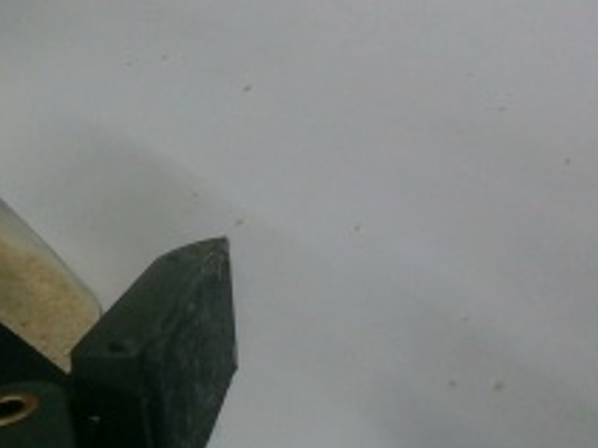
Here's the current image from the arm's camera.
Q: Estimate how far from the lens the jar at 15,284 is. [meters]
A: The distance from the camera to the jar at 15,284 is 0.16 m.
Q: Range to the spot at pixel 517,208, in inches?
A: In this image, the depth of the spot at pixel 517,208 is roughly 8 in.
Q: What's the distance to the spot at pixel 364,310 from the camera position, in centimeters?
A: The spot at pixel 364,310 is at a depth of 19 cm.
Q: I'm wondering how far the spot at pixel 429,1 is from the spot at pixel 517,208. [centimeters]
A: The distance of the spot at pixel 517,208 from the spot at pixel 429,1 is about 12 cm.
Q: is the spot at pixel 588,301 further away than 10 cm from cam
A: Yes
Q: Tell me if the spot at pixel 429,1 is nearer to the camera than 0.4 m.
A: Yes
